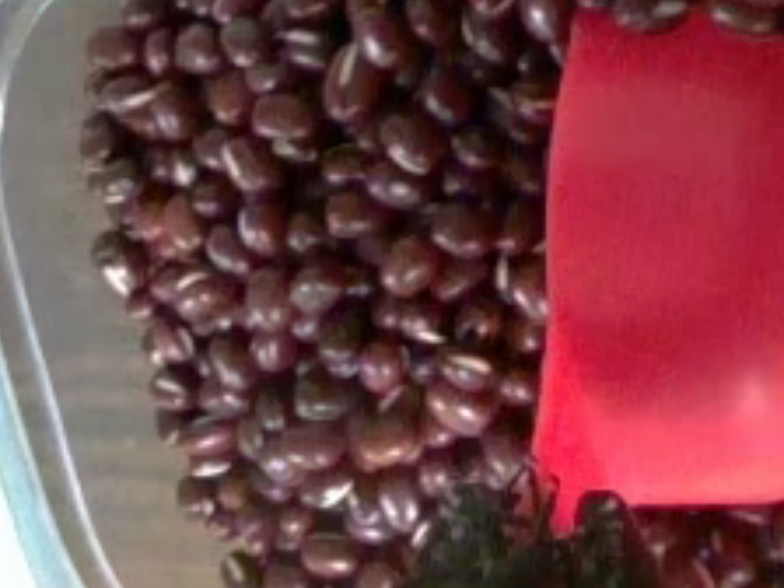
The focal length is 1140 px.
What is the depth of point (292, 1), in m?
0.14
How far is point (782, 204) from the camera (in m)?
0.11
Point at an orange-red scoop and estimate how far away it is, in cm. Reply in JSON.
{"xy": [701, 407], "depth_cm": 10.5}
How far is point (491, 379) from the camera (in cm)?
13.2
